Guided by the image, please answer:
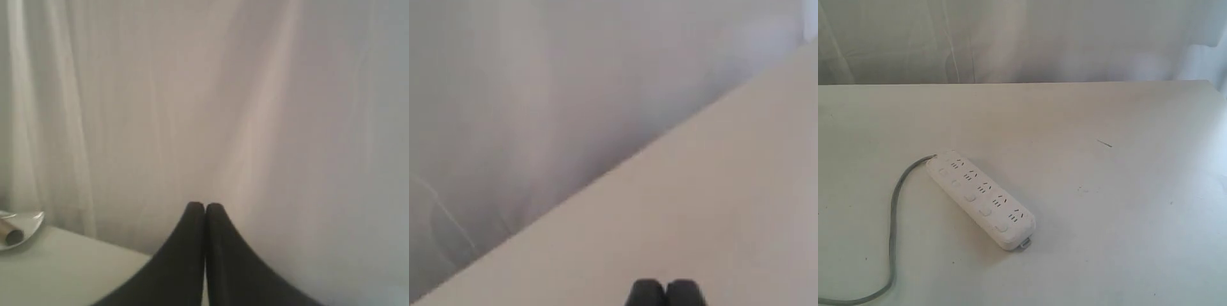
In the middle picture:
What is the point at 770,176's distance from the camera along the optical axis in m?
0.70

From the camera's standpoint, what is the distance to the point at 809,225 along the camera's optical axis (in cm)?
61.9

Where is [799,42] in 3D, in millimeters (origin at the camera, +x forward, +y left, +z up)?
(984, -328, 196)

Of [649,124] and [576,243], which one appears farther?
[649,124]

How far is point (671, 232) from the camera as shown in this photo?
0.68 meters

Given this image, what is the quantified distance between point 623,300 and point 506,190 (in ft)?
0.82

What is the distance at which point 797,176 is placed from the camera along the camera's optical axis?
689 mm

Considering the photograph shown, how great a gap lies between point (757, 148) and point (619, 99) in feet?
0.69

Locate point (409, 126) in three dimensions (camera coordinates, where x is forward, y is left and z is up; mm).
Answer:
(675, 232, 29)

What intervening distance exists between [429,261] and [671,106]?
1.349ft

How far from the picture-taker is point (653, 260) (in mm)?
650

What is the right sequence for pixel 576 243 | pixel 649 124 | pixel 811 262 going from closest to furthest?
pixel 811 262
pixel 576 243
pixel 649 124

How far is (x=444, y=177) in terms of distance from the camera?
2.371 ft

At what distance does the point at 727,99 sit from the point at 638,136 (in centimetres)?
15.3

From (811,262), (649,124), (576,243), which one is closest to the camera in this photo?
(811,262)

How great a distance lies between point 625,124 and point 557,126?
112 millimetres

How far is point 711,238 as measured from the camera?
0.65m

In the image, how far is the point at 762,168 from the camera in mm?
723

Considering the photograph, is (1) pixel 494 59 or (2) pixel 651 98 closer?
(1) pixel 494 59

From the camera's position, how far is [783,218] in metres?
0.64

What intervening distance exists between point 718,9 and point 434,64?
42.3 centimetres

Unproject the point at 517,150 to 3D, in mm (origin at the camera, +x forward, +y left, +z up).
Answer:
(764, 126, 4)
